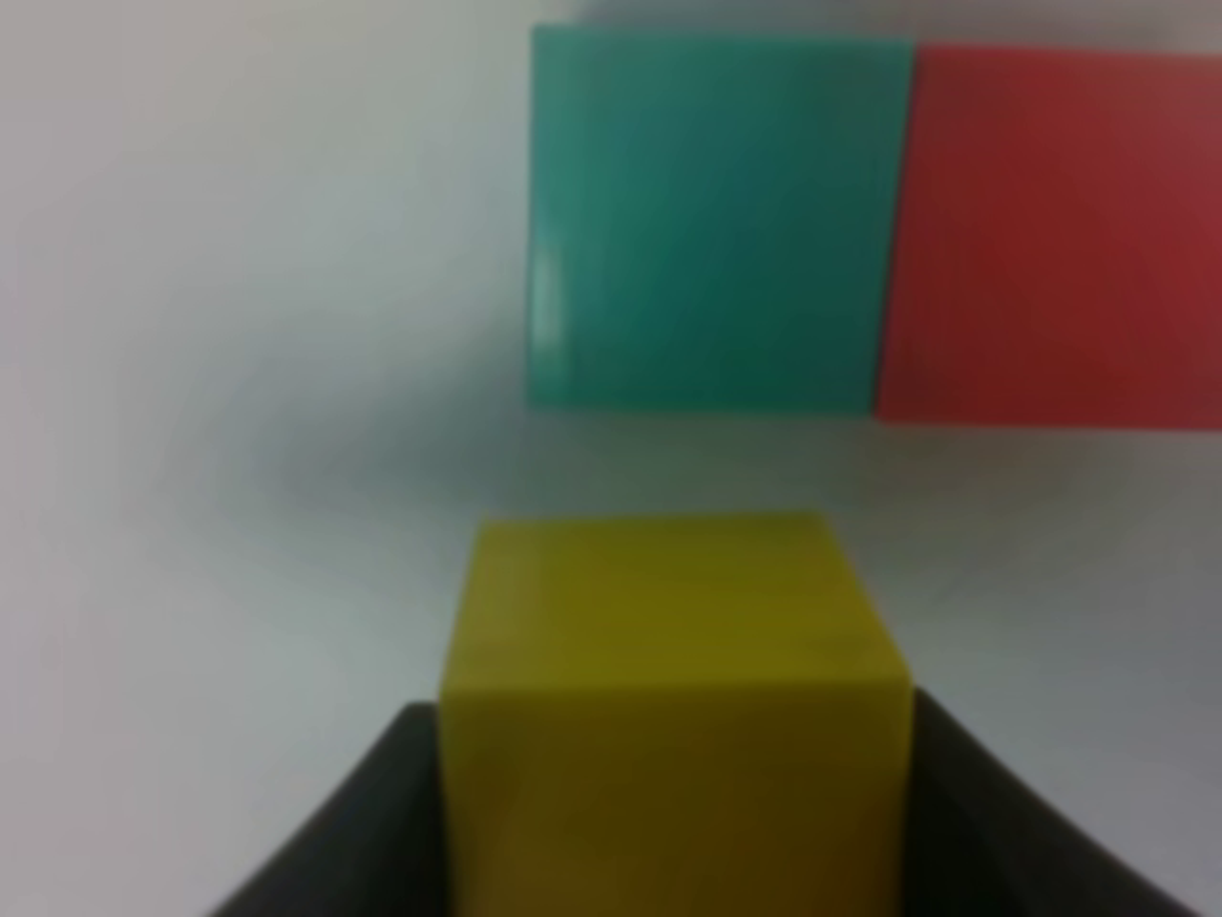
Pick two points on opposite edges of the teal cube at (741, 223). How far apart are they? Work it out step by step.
Physical span ≈ 4.1 cm
Edges: (532, 215), (892, 230)
Span in the image = √((892 − 532)² + (230 − 215)²) = 360 px
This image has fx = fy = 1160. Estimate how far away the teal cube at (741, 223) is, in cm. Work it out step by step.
Depth = focal length × physical span ÷ span in the image = 1160 × 4.1 ÷ 360 = 13.2 cm
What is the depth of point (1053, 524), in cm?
17.8
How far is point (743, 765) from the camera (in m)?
0.116
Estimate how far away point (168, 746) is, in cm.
18.5
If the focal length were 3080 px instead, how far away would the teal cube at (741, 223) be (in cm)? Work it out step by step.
Depth = focal length × physical span ÷ span in the image = 3080 × 4.1 ÷ 360 = 35.1 cm
